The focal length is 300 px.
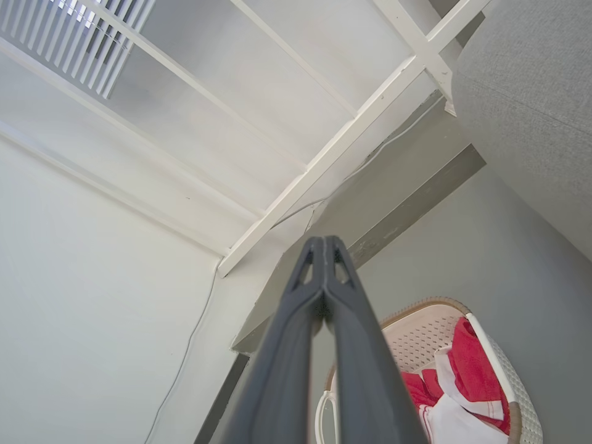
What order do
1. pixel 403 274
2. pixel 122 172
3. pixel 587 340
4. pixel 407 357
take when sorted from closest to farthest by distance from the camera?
pixel 587 340, pixel 407 357, pixel 403 274, pixel 122 172

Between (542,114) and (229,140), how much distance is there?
0.924m

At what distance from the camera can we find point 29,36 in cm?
74.0

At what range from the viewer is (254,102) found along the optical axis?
3.223 feet

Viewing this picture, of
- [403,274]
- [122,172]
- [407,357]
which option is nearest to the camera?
[407,357]

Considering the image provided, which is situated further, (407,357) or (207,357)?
(207,357)

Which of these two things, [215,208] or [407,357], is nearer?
[407,357]

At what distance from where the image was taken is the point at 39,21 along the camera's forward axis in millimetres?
717

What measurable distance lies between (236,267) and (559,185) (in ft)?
3.129

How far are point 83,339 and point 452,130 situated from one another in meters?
1.135

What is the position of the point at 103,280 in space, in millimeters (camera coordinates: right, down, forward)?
(-554, 170, 894)

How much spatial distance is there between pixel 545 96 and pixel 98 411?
1200 millimetres

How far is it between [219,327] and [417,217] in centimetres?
73.5

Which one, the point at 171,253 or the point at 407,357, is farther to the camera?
the point at 171,253

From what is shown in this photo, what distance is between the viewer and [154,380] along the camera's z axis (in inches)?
37.29

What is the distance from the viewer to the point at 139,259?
3.076ft

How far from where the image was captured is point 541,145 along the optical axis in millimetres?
250

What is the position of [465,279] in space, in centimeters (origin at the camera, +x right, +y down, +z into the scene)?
(32.7, 11.2, 56.5)

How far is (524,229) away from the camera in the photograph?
520mm

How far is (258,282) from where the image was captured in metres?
1.111

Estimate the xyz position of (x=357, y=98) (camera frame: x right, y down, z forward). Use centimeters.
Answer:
(20.1, -39.7, 96.5)

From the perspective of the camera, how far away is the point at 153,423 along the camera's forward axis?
94.2 centimetres

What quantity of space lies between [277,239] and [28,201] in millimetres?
727
